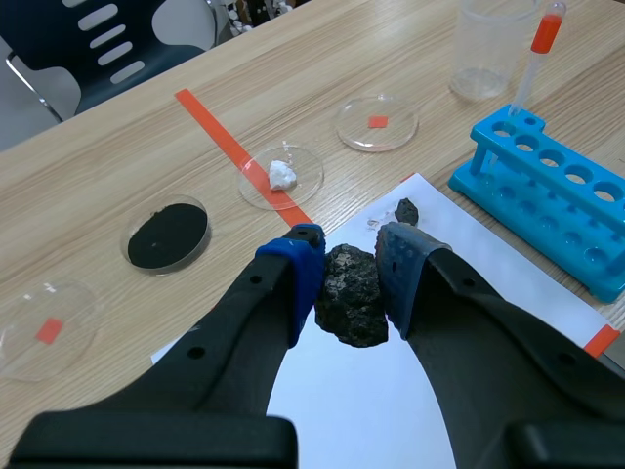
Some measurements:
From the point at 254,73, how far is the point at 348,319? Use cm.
47.6 cm

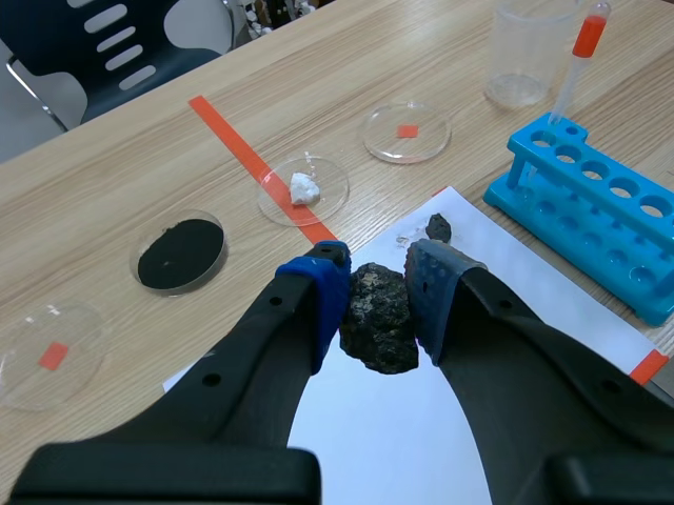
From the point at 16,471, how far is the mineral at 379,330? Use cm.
31.8 cm

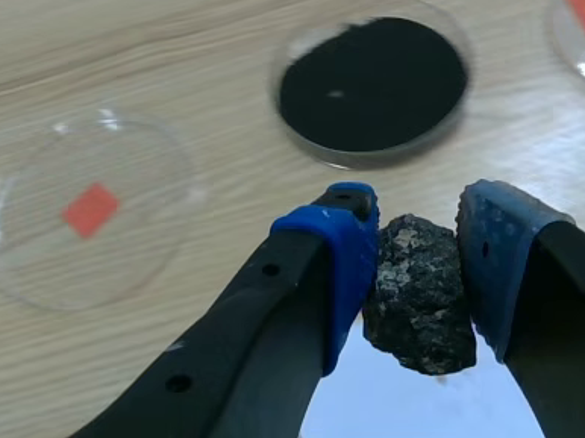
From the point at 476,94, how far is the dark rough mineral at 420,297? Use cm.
14.4 cm

